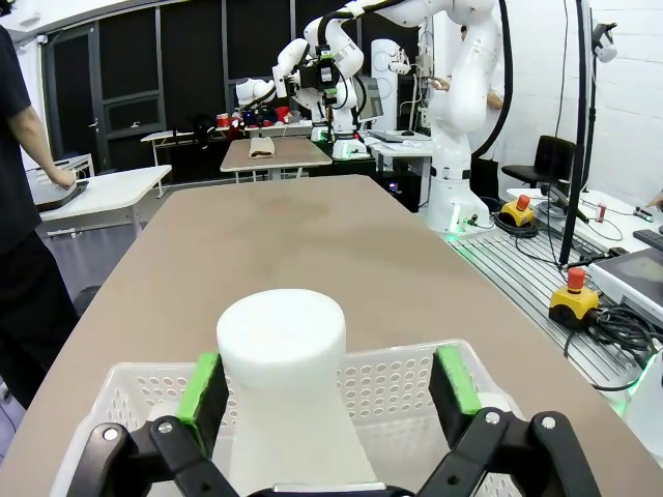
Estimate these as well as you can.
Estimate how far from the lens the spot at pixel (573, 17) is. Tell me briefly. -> Approximately 87.0 inches.
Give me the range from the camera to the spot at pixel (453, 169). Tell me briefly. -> 37.8 inches, roughly.
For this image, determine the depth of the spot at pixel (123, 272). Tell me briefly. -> Estimated at 22.2 inches.
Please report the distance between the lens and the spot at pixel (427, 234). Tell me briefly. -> About 27.2 inches from the camera.
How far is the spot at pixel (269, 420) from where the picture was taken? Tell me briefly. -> It's roughly 5.3 inches from the lens.
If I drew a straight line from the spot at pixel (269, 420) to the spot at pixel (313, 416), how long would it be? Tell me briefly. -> Close to 0.7 inches.
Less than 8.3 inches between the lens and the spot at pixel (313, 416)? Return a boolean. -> True
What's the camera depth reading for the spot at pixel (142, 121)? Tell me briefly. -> Maybe 168.5 inches.
